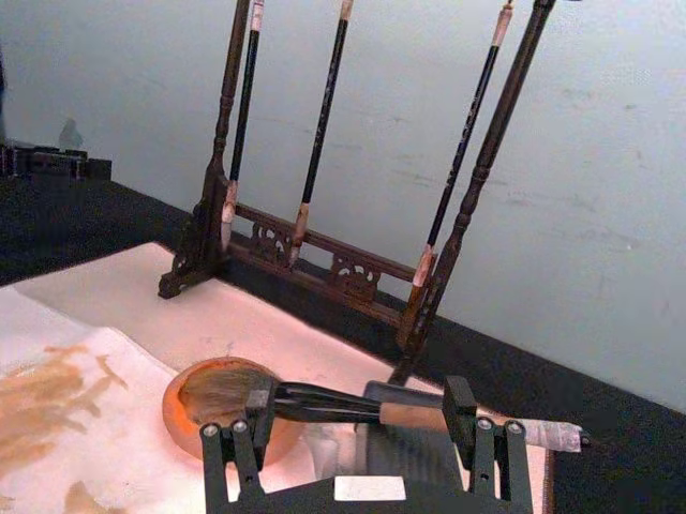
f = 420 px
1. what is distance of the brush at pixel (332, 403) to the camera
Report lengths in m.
roughly 0.273 m
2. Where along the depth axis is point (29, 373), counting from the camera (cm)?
roughly 30.3 cm
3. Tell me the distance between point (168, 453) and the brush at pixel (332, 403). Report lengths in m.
roughly 0.114 m
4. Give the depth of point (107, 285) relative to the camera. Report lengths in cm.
roughly 44.4 cm
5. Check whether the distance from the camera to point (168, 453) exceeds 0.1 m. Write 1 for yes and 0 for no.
1
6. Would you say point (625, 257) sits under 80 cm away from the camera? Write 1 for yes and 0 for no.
1
